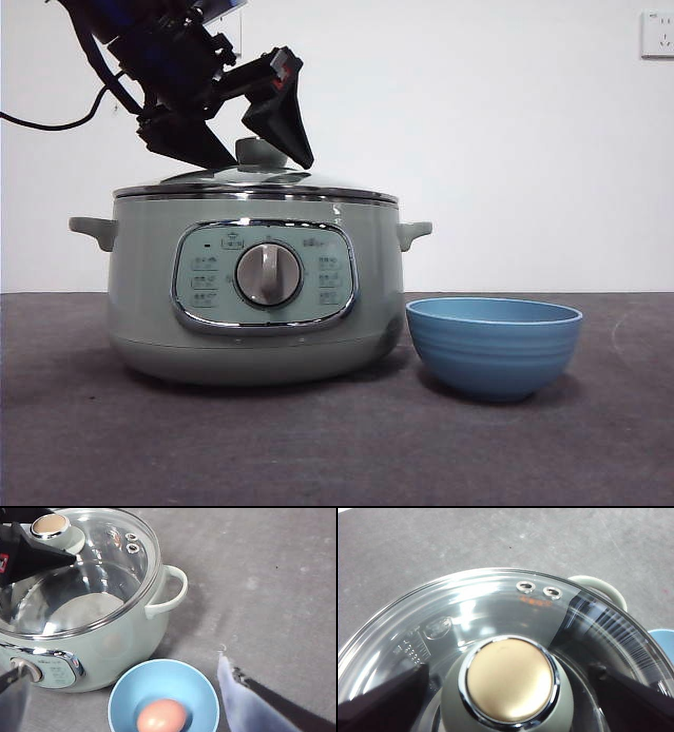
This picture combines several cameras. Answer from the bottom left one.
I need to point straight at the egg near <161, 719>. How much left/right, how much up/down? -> 4 cm right; 18 cm down
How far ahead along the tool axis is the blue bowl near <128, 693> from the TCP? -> 24 cm
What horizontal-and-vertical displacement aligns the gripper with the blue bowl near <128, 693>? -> 0 cm right; 17 cm down
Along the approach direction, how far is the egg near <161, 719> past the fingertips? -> 20 cm
